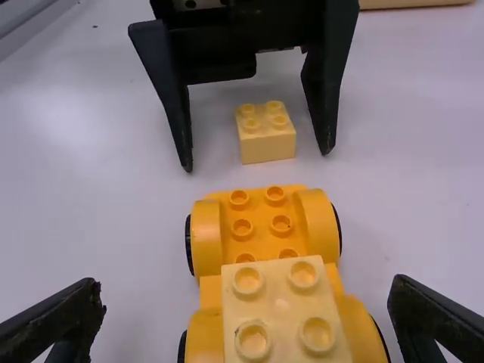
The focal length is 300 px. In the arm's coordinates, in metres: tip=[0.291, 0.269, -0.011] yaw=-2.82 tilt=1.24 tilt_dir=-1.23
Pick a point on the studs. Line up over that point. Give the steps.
Studs: at (316, 332)
Spot straight below the gripper: (245, 293)
Offset right in the picture: about 0.019 m
Offset up in the picture: about -0.016 m
Picture right, in the arm's axes = (cos(yaw), sin(yaw)) = (cos(-2.82), sin(-2.82)) = (-0.949, -0.316)
Picture up, in the arm's axes = (-sin(yaw), cos(yaw)) = (0.316, -0.949)
Move = offset right * picture right + offset up * picture up = 0.019 * (-0.949, -0.316) + (-0.016) * (0.316, -0.949) = (-0.023, 0.009) m
Goal = tip + move = (0.291, 0.269) + (-0.023, 0.009) = (0.268, 0.278) m
Length of the move = sqrt((-0.023)^2 + 0.009^2) = 0.025 m
Lined up to begin with (within 0.02 m)? 0.025 >= 0.02, so no
